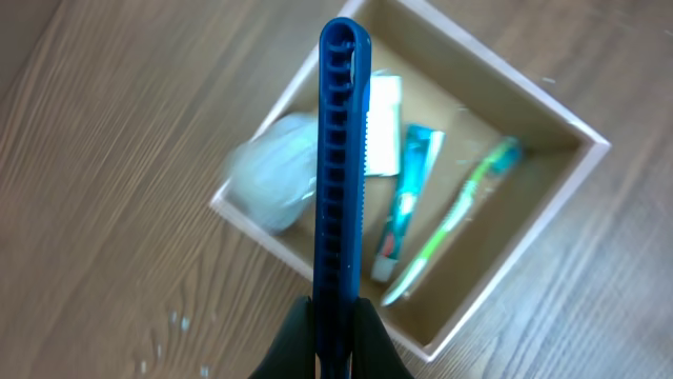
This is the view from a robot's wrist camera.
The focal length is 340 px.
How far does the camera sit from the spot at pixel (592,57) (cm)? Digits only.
31.1

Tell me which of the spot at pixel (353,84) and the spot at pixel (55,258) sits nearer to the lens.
spot at pixel (353,84)

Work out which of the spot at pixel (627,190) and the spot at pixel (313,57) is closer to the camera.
spot at pixel (313,57)

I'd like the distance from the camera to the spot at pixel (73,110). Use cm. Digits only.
33.6

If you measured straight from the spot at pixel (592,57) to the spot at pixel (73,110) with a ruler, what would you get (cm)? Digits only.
50.1

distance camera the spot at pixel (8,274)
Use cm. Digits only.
35.1

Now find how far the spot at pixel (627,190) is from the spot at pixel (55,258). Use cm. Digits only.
56.9

